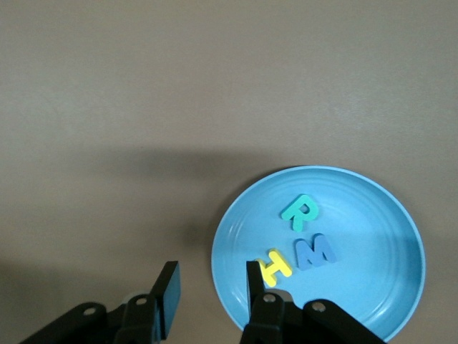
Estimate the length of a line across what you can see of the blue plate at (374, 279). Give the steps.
Physical size ≈ 19.3 cm
Edge pixels: (214, 241), (424, 259)
Size in the image = sqrt((424 - 214)^2 + (259 - 241)^2) = 211 px
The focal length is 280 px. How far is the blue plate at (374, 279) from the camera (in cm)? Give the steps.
Depth = focal length * physical size / size in the image = 280 * 19.3 / 211 = 25.6 cm
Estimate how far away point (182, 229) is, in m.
0.304
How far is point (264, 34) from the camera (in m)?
0.267
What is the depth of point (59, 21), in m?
0.296
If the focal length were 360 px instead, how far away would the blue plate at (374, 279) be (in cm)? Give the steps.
Depth = focal length * physical size / size in the image = 360 * 19.3 / 211 = 32.9 cm
